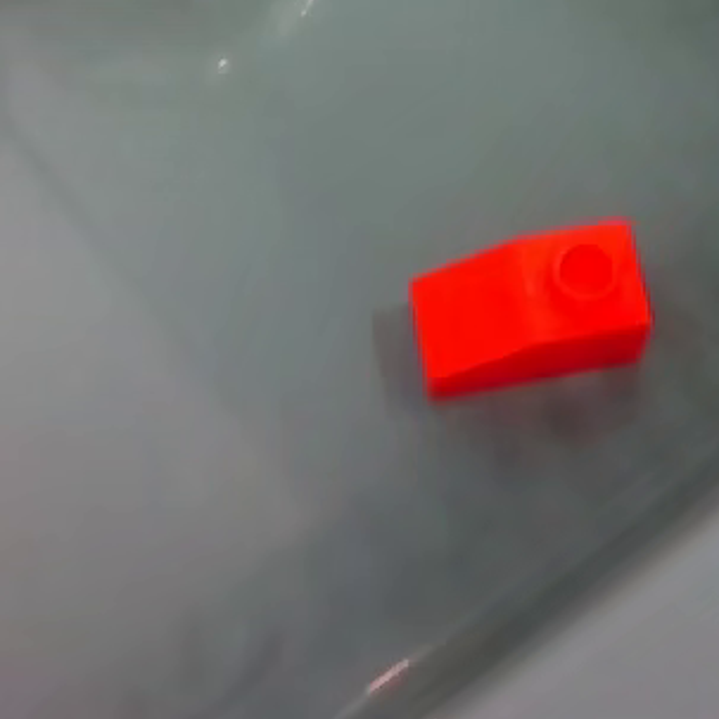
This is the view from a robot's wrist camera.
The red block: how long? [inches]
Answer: 1.3
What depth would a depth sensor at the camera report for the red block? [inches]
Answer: 7.6
